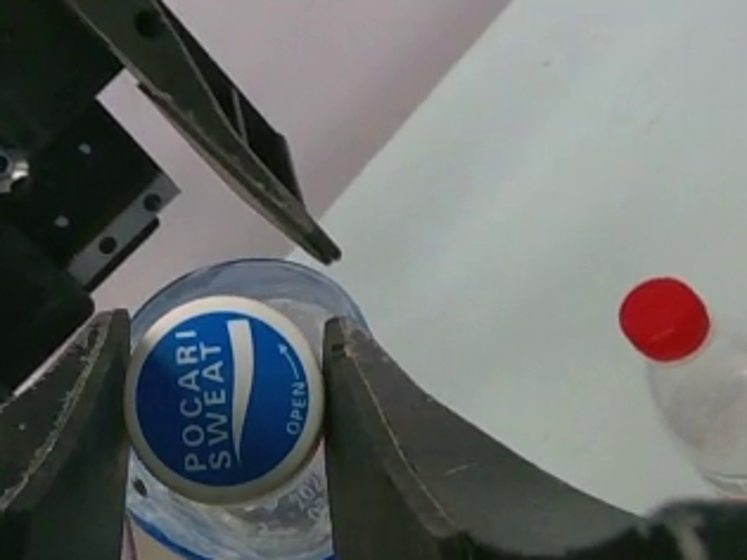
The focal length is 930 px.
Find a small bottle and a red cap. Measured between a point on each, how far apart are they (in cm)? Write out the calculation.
Small bottle: pixel (741, 409), depth: about 37.9 cm
Red cap: pixel (662, 319), depth: about 36.2 cm
Difference across the image: about 5.6 cm
Depth difference = 37.9 - 36.2 = 1.7 cm
Straight-line distance = sqrt(difference across the image^2 + depth difference^2) = sqrt(5.6^2 + 1.7^2) = 5.9 cm
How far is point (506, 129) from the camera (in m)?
0.776
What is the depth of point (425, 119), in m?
0.866
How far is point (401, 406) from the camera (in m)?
0.105
